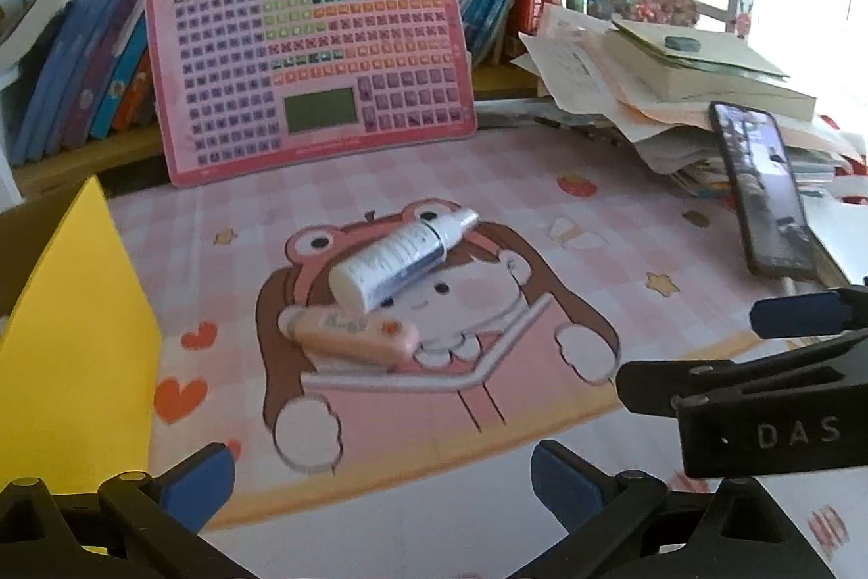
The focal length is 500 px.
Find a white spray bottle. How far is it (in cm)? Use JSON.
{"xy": [403, 258], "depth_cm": 29.1}
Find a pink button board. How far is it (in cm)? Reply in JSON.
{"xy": [311, 66], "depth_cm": 42.4}
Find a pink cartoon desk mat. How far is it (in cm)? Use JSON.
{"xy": [449, 388], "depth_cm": 25.5}
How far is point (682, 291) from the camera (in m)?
0.300
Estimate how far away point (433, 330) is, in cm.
28.6
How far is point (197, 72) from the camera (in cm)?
40.2
